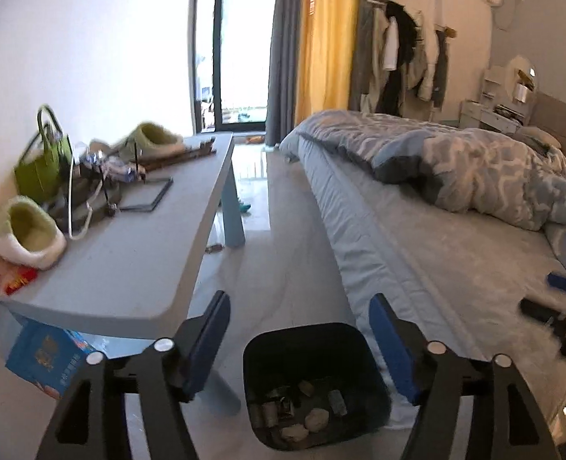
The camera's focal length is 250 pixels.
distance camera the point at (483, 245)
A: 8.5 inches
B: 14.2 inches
B: 14.2 inches
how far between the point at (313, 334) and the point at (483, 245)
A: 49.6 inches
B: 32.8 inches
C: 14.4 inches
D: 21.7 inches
C: 14.4 inches
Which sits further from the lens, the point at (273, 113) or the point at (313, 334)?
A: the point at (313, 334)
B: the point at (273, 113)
B: the point at (273, 113)
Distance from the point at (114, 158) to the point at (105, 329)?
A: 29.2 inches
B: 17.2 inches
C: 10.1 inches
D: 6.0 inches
B: 17.2 inches
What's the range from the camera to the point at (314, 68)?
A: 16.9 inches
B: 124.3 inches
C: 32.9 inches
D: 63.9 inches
D: 63.9 inches
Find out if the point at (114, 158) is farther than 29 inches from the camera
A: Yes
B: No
B: No
